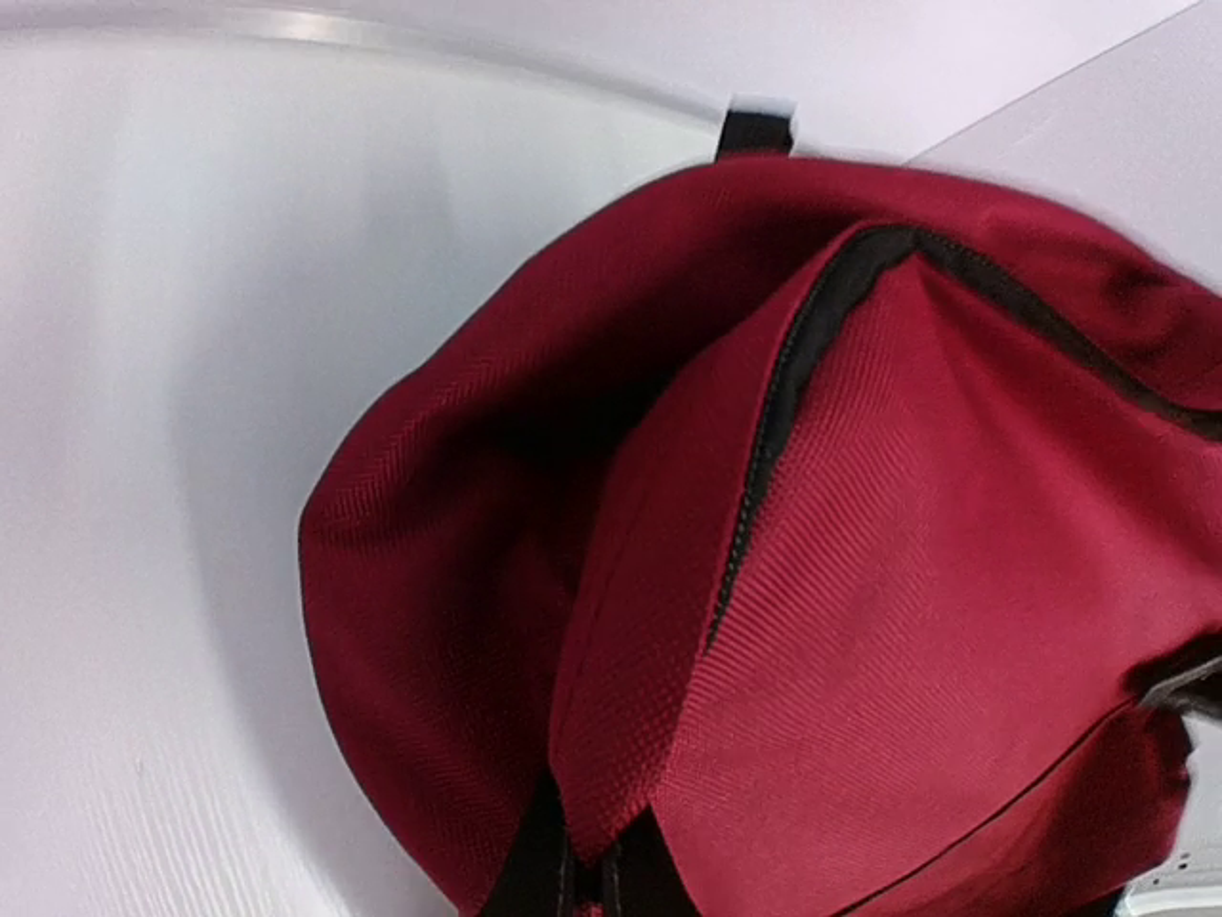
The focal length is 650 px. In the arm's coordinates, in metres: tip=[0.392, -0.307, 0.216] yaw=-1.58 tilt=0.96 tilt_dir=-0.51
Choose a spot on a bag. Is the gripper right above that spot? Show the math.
Bag: at (860, 574)
Going straight down, the gripper lands at: (330, 703)
Offset right in the image ≈ 0.060 m
Offset up in the image ≈ 0.036 m
Image right, in the arm's axes = (cos(yaw), sin(yaw)) = (cos(-1.58), sin(-1.58)) = (-0.009, -1.000)
Image up, in the arm's axes = (-sin(yaw), cos(yaw)) = (1.000, -0.009)
Move = offset right × image right + offset up × image up = 0.060 × (-0.009, -1.000) + 0.036 × (1.000, -0.009) = (0.035, -0.060) m
Target = tip + move = (0.392, -0.307) + (0.035, -0.060) = (0.427, -0.367) m
Distance to move = √(0.035² + (-0.060)²) = 0.069 m
Lined up (within 0.02 m)? 0.069 ≥ 0.02, so no
